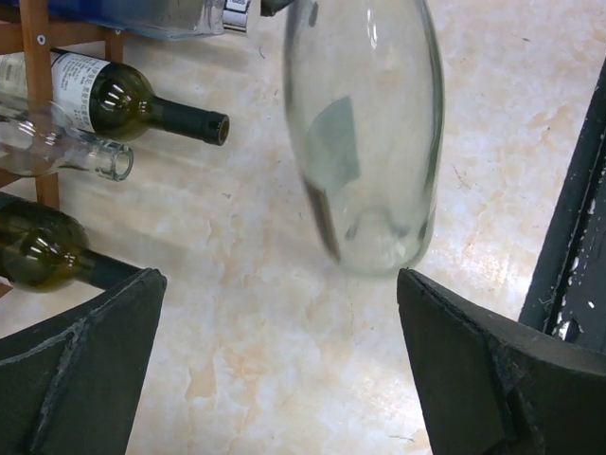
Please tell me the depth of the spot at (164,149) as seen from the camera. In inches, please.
17.9in
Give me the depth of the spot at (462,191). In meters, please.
0.432m
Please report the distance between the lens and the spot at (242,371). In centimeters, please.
38.3cm
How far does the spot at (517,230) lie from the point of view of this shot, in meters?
0.419m
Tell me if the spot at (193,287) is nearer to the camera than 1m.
yes
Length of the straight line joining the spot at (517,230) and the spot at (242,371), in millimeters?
303mm
